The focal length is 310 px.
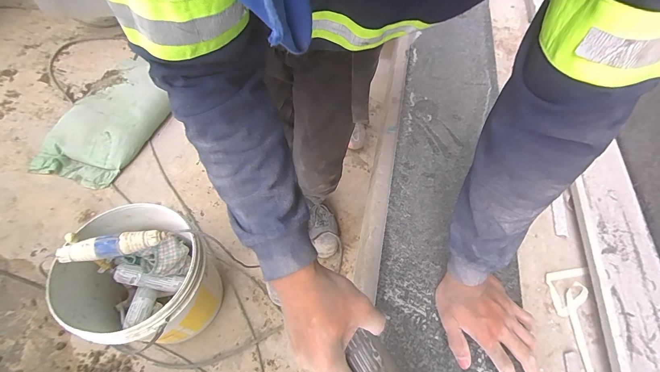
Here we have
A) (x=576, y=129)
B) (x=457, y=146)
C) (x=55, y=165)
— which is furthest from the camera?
(x=55, y=165)

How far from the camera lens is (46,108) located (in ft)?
4.61

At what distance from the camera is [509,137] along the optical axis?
297mm

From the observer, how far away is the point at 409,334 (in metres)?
0.43

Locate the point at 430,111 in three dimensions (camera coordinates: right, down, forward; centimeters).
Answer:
(21.4, -15.8, 66.2)

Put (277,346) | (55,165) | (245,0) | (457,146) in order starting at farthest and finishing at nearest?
(55,165)
(277,346)
(457,146)
(245,0)

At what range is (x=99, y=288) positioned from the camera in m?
0.81

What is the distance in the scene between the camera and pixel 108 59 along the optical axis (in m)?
1.53

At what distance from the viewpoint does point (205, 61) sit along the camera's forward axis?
0.26 m

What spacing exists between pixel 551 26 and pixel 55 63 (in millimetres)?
2100

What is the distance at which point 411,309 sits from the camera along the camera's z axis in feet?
1.46

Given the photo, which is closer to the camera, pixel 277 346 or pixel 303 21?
pixel 303 21

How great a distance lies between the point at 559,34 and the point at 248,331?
3.306ft

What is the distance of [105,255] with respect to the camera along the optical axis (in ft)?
2.27

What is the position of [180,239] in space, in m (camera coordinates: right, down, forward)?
(-0.425, 0.153, 0.888)

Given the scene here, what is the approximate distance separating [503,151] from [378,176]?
1.038 feet

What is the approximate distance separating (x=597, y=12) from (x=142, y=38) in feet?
1.03

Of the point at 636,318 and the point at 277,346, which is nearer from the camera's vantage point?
the point at 636,318

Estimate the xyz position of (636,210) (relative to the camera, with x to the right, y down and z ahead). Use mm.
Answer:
(511, 41, 519)

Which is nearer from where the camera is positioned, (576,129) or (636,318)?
(576,129)

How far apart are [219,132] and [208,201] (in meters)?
0.97

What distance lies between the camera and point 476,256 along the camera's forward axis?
15.38 inches

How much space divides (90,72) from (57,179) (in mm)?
616
